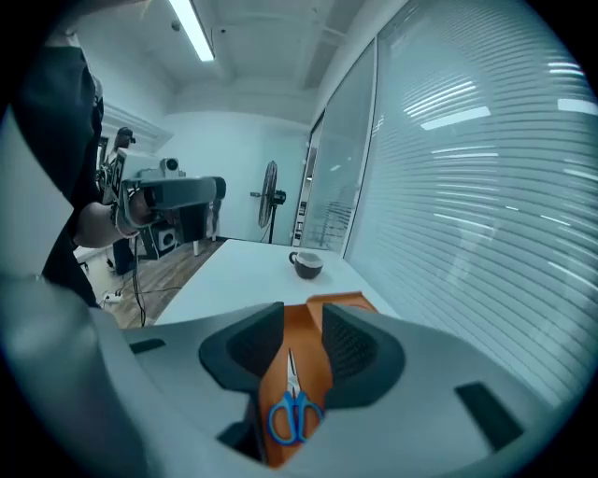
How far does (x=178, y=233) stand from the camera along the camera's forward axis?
15.6 centimetres

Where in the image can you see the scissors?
[292, 402]

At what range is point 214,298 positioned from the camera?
293 millimetres

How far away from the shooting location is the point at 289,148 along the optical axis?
213.2 centimetres

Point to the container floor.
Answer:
[303, 351]

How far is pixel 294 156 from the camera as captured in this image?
2181 mm

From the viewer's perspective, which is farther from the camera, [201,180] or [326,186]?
[326,186]

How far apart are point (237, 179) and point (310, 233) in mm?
1663

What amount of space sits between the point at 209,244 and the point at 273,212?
5.135 ft

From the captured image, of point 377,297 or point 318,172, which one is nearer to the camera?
point 377,297

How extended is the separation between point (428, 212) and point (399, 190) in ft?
0.485

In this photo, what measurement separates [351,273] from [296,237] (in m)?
1.956

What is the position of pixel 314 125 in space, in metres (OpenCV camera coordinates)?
(0.169, -1.664, 1.815)

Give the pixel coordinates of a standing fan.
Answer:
(268,202)

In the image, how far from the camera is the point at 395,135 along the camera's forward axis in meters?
0.433

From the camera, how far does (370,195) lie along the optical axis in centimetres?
59.8

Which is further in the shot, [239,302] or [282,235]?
[282,235]

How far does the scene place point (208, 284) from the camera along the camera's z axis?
1.089ft

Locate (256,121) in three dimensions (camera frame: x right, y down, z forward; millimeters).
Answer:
(-786, -1903, 1918)

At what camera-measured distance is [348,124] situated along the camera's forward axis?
796mm
